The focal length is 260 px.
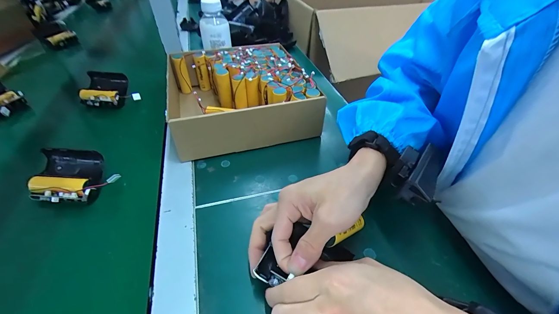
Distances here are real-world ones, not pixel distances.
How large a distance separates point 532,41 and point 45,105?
103.1cm

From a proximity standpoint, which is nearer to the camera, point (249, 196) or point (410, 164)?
point (410, 164)

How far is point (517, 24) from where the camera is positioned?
0.170m

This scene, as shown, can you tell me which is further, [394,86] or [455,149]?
[394,86]

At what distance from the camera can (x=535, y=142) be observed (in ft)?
0.599

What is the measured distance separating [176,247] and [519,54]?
1.124 ft

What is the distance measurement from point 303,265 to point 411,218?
0.153 m

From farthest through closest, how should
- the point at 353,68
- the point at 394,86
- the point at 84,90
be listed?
the point at 353,68 > the point at 84,90 > the point at 394,86

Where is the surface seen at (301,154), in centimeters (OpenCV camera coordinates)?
(3.4, -0.4, 39.6)

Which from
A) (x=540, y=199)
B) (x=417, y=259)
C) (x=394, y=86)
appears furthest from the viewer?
(x=394, y=86)

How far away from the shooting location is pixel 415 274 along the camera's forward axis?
0.885ft

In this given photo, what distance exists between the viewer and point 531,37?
0.551 feet

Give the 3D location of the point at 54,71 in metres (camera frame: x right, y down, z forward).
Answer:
(-0.660, -0.250, 0.754)

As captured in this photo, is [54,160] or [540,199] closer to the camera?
[540,199]

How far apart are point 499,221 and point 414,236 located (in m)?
0.084

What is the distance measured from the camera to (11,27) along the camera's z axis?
759 mm

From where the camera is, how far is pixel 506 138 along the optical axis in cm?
20.4

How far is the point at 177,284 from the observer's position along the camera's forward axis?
25.4cm

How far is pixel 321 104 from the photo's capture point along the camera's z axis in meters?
0.384

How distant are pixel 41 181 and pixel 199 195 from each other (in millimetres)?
198

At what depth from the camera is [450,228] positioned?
29.4 cm

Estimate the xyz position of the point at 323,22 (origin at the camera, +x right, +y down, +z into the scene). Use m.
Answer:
(0.105, -0.322, 0.615)

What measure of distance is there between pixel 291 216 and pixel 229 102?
31.0cm
